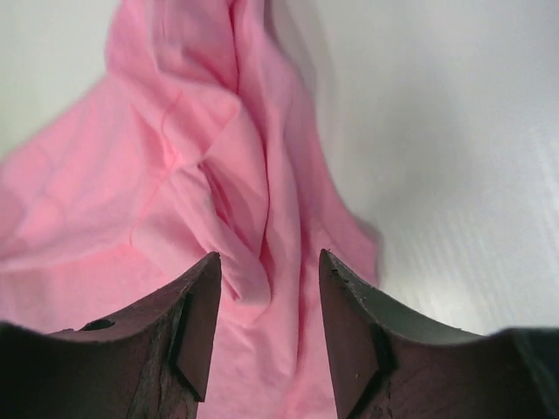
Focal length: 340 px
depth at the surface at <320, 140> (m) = 0.203
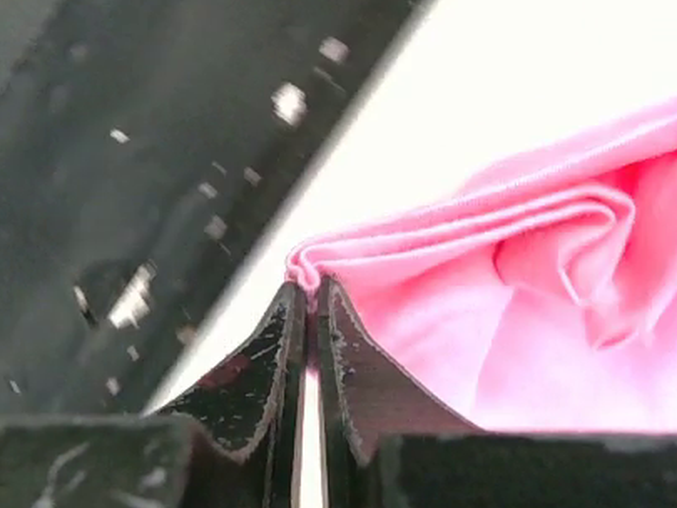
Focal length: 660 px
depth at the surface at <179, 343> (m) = 0.171
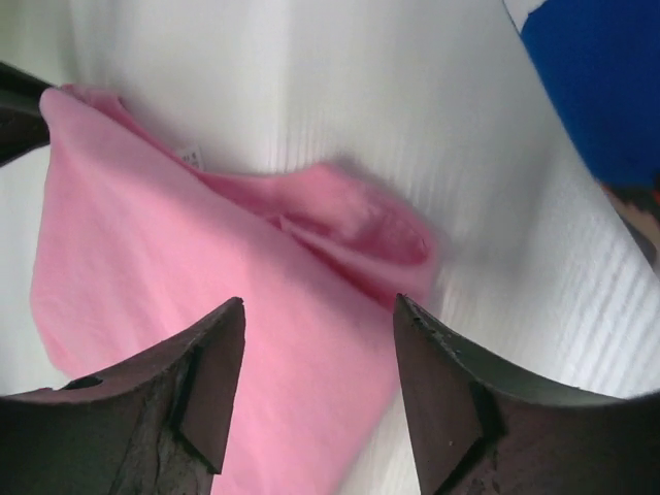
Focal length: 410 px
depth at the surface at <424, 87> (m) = 0.155
